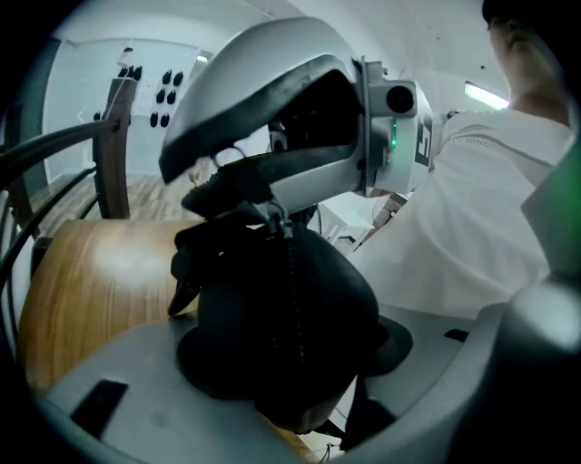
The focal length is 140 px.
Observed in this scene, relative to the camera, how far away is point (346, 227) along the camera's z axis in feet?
3.841

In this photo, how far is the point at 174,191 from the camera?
5.988 feet

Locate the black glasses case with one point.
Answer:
[282, 309]
